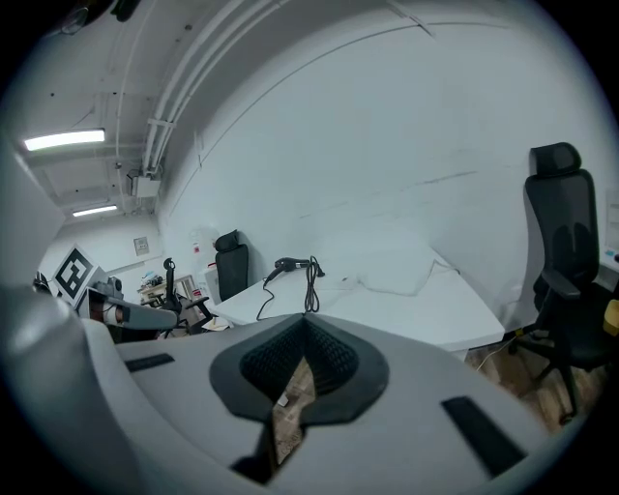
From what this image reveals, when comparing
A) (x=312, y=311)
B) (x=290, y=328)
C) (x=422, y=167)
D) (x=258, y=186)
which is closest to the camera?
(x=290, y=328)

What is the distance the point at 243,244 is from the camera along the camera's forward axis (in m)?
1.191

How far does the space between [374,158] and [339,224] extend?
401 millimetres

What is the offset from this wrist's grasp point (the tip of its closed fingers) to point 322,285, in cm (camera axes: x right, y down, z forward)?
(6.0, 9.6, 40.1)

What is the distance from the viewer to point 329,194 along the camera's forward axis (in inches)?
31.68

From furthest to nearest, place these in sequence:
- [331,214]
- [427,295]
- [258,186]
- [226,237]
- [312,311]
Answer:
[226,237]
[258,186]
[331,214]
[312,311]
[427,295]

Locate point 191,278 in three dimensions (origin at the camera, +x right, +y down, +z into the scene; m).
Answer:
(-2.312, 0.703, 2.438)

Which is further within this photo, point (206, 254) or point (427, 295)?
point (206, 254)

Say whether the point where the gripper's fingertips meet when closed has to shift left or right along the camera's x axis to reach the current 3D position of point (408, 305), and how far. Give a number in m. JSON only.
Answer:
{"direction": "right", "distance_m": 0.239}

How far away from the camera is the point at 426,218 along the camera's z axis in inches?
23.07

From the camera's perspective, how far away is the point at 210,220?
1554 millimetres

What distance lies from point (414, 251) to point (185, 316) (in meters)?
3.582

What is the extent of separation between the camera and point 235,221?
1286 millimetres

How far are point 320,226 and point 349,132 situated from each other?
0.561 m

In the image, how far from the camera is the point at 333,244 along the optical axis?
33.67 inches

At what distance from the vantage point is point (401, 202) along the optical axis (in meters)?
0.628

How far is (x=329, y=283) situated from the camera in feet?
1.628

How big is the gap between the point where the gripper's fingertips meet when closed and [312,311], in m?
0.305

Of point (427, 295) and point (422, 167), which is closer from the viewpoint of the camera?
point (427, 295)

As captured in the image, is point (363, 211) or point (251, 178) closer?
point (363, 211)

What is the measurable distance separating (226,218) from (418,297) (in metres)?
1.563

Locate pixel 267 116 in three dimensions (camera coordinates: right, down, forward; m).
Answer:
(-0.308, -0.975, 0.889)

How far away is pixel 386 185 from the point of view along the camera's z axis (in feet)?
2.123

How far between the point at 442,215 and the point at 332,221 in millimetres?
575

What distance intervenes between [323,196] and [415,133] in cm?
59.1

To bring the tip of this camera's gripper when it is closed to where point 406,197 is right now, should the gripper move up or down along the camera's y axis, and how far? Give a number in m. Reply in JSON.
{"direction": "up", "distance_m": 0.276}

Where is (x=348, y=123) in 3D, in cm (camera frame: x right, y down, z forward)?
(22.5, -66.4, 65.5)
